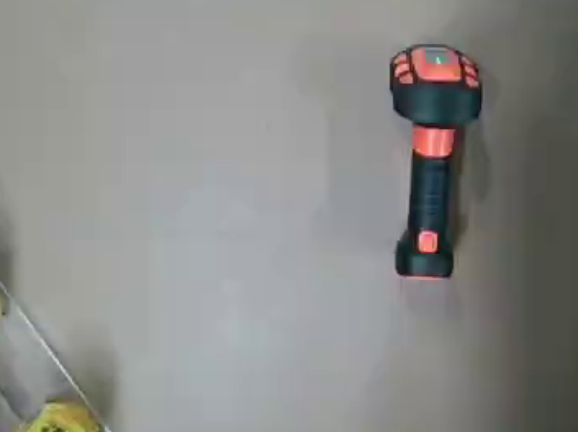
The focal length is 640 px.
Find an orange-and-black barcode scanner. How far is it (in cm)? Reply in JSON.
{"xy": [438, 92], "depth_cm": 47.2}
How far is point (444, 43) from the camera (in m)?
0.556
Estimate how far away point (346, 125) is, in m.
0.572
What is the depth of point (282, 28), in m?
0.560
